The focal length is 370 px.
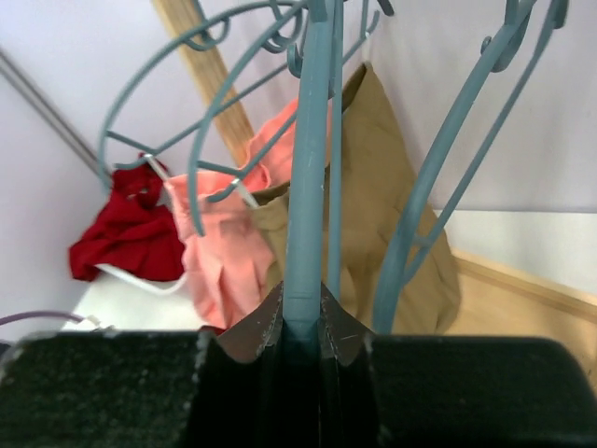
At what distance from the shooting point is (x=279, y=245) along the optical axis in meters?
0.43

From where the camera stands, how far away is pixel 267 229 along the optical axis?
1.368 feet

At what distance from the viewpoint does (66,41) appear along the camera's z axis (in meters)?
0.68

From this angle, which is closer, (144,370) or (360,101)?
(144,370)

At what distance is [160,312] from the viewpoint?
798mm

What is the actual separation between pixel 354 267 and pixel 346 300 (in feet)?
0.16

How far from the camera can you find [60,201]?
88.0cm

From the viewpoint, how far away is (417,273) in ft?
1.96

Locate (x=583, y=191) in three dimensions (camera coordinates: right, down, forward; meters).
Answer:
(0.500, -0.061, 0.637)

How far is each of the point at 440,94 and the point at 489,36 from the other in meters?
0.10

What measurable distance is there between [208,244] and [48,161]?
23.65 inches

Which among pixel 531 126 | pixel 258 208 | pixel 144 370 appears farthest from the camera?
pixel 531 126

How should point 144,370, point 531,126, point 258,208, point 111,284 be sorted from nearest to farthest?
point 144,370, point 258,208, point 531,126, point 111,284

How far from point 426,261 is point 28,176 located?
2.843 ft

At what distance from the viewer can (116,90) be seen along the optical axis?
29.37 inches

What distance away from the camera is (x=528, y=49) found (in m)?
0.48

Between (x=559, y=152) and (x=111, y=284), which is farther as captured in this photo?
(x=111, y=284)

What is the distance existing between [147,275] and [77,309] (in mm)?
230

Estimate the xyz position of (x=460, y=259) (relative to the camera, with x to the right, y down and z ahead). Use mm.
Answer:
(273, 58, 626)

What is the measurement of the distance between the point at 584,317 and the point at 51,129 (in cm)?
113.9

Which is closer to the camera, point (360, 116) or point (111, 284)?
point (360, 116)

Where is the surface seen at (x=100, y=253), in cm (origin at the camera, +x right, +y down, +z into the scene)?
(-45.3, 6.1, 81.3)

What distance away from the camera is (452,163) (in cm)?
66.7
